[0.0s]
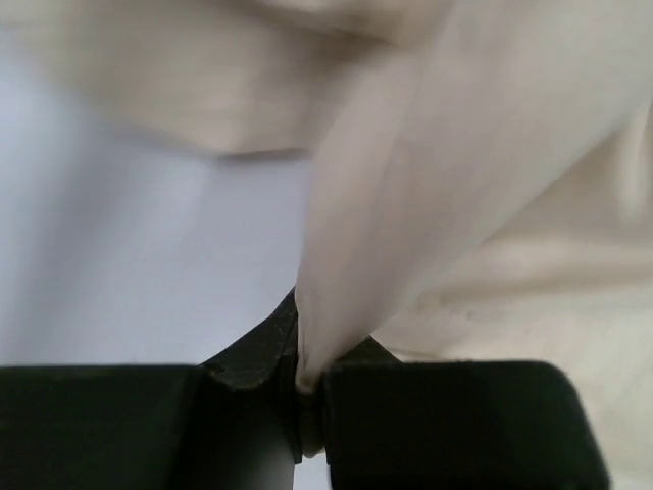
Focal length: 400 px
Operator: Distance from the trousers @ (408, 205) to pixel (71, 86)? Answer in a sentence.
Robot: The trousers @ (408, 205) lie at a distance from pixel (71, 86) of about 17.2 cm.
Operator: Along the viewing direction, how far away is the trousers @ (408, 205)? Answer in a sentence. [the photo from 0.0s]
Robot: The camera depth at the trousers @ (408, 205) is 17.1 cm.
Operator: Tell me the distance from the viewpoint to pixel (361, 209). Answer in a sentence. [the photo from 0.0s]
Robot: From where the picture was taken, pixel (361, 209) is about 17.0 cm away.
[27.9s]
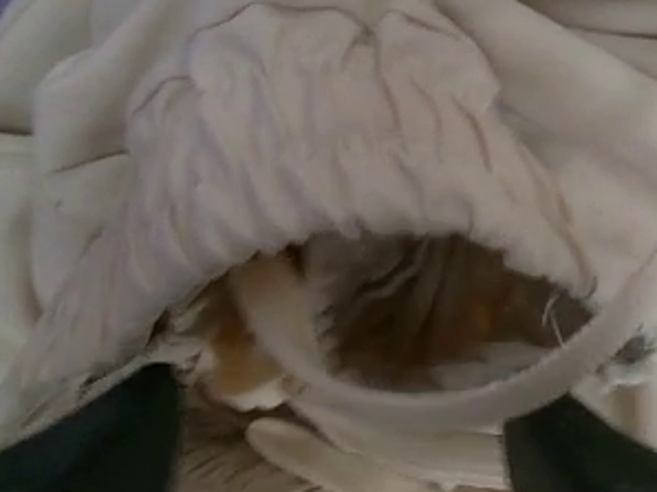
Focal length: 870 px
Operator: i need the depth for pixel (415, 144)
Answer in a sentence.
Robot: Along the camera's viewing axis, pixel (415, 144) is 12.5 cm out.
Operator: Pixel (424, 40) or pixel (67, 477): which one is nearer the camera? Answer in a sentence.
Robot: Measured from the camera, the closer of pixel (424, 40) and pixel (67, 477) is pixel (67, 477).
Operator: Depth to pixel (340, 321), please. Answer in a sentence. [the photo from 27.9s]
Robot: The camera depth at pixel (340, 321) is 14.5 cm.
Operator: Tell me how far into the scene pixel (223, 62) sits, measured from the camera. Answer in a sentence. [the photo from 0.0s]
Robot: The camera depth at pixel (223, 62) is 16.2 cm.
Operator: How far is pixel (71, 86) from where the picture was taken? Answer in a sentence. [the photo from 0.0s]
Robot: Pixel (71, 86) sits 19.3 cm from the camera.
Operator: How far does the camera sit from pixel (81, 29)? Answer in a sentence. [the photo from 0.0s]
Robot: The depth of pixel (81, 29) is 18.0 cm.
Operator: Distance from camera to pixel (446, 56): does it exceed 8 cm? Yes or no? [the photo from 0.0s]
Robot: yes
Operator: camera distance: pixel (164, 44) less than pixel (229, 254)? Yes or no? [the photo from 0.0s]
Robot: yes
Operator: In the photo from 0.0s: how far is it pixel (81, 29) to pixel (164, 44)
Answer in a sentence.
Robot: The actual distance between pixel (81, 29) and pixel (164, 44) is close to 4.7 cm.
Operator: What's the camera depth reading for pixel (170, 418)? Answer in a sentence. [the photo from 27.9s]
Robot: Pixel (170, 418) sits 14.1 cm from the camera.
